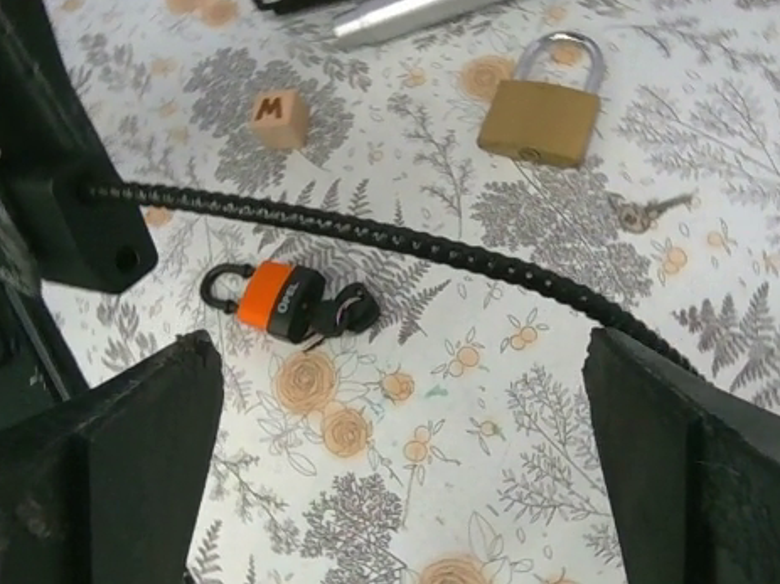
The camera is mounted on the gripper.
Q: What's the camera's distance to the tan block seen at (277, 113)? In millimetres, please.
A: 492 mm.
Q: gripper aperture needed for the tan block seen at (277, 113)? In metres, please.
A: 0.040 m.
